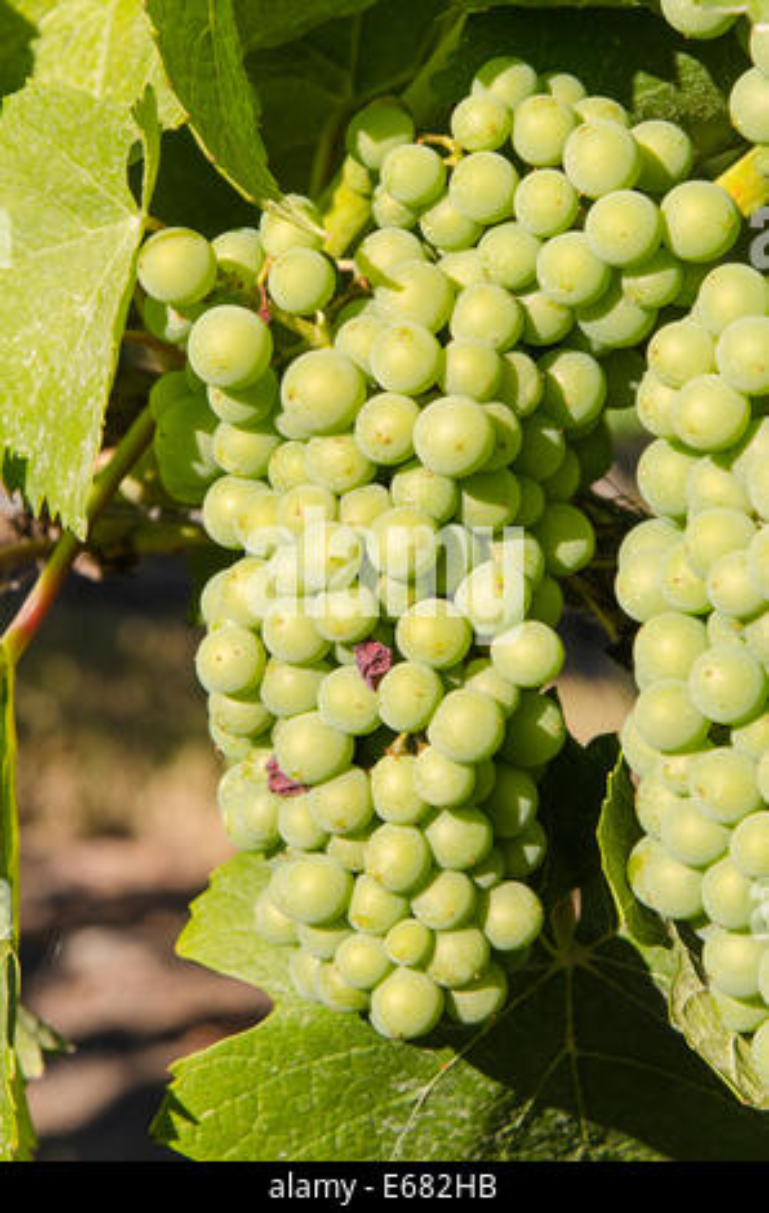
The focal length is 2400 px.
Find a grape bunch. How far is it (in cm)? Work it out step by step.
Position in the image: (411, 514)
Edge pixels: (341, 1010), (489, 65)
Span in the image = sqrt((489 - 341)**2 + (1010 - 65)**2) = 957 px
True span ~ 16.0 cm
Depth = focal length * true span / span in the image = 2400 * 16.0 / 957 = 40.1 cm
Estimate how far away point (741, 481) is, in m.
0.386
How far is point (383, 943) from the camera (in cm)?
41.4
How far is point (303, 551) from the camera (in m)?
0.397
